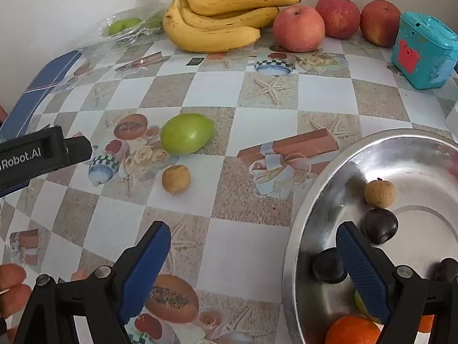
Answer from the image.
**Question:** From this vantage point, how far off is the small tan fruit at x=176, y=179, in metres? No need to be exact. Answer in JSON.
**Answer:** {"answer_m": 0.19}

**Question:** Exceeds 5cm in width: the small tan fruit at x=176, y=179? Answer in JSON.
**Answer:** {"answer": false}

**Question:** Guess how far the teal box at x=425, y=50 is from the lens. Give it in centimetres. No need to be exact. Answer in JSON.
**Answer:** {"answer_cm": 20}

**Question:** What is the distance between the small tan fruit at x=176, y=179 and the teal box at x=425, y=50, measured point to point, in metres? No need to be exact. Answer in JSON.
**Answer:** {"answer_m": 0.31}

